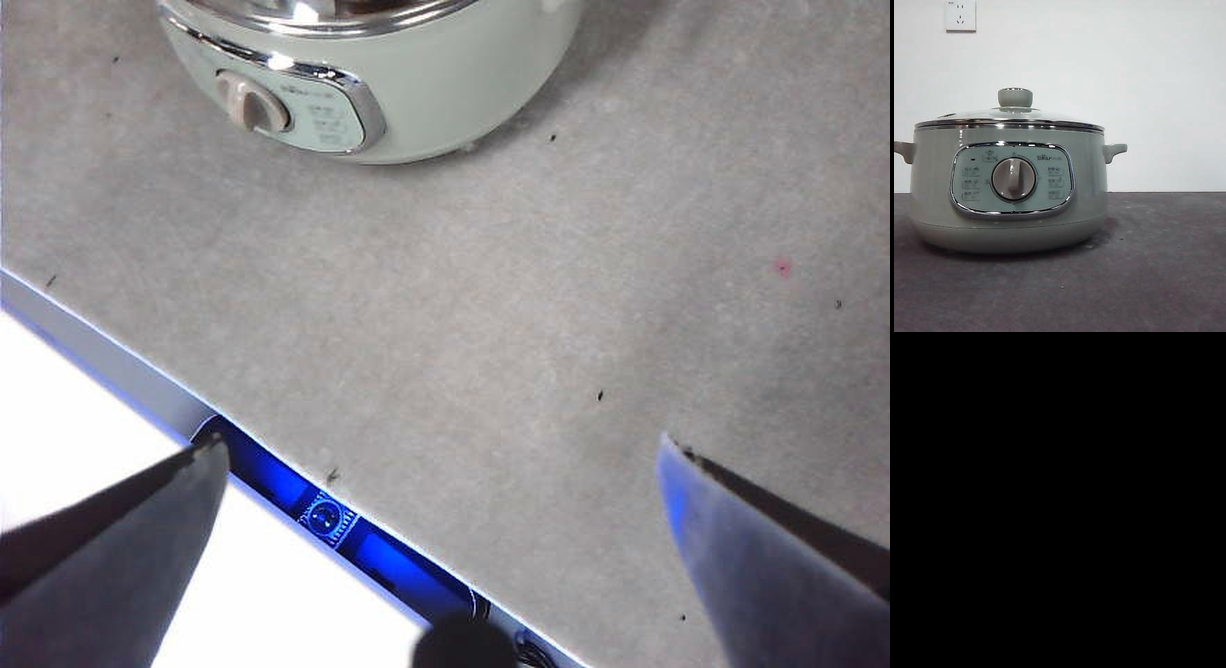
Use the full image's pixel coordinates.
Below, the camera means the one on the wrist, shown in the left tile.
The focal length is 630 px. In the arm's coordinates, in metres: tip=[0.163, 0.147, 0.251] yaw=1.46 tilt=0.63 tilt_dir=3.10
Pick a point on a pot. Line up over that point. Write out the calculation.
Pot: pixel (404, 98)
Spot straight below the gripper: (475, 492)
Error right in the picture ≈ -0.034 m
Error up in the picture ≈ 0.191 m
Picture right, in the arm's axes = (cos(yaw), sin(yaw)) = (cos(1.46), sin(1.46)) = (0.111, 0.994)
Picture up, in the arm's axes = (-sin(yaw), cos(yaw)) = (-0.994, 0.111)
Move = error right × picture right + error up × picture up = -0.034 × (0.111, 0.994) + 0.191 × (-0.994, 0.111) = (-0.194, -0.013) m
New position = tip + move = (0.163, 0.147) + (-0.194, -0.013) = (-0.031, 0.134) m
Length of the move = √((-0.194)² + (-0.013)²) = 0.194 m
Lined up to begin with (within 0.02 m)? 0.194 ≥ 0.02, so no
